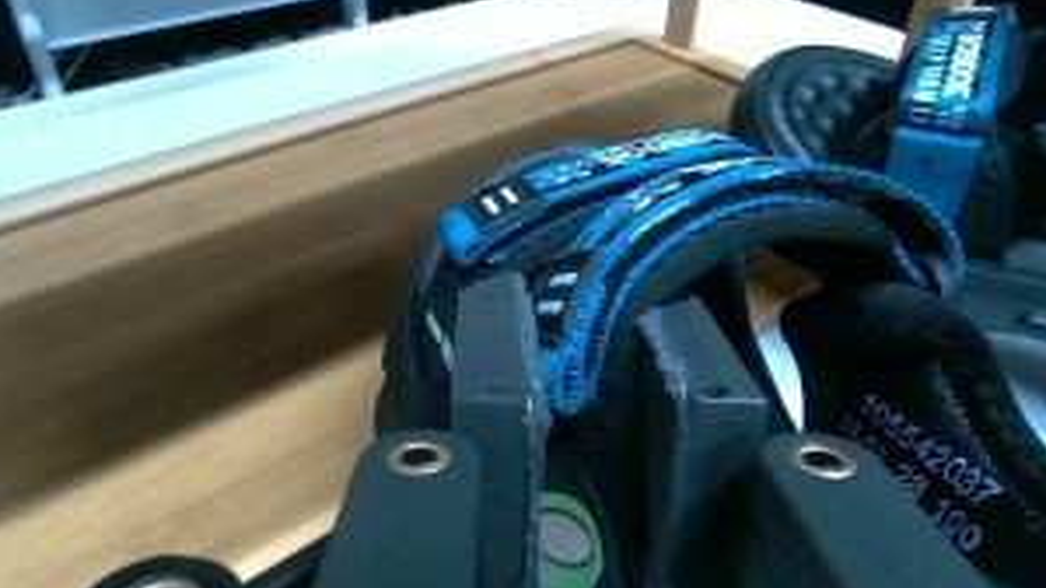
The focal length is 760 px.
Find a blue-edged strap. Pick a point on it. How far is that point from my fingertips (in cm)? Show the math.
Where the fingertips would meet: pixel (576, 330), depth ~ 11.2 cm
Blue-edged strap: pixel (956, 68), depth ~ 17.5 cm
Ahead = object depth - fingertip depth = 17.5 - 11.2 = 6.3 cm
Right of the fingertips ~ 9.5 cm
Down from the fingertips ~ -5.7 cm
Total distance = sqrt(ahead**2 + right**2 + down**2) = sqrt(6.3**2 + 9.5**2 + (-5.7)**2) = 12.7 cm
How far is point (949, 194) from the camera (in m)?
0.171
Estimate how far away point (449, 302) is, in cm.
14.1
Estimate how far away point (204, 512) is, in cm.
18.7
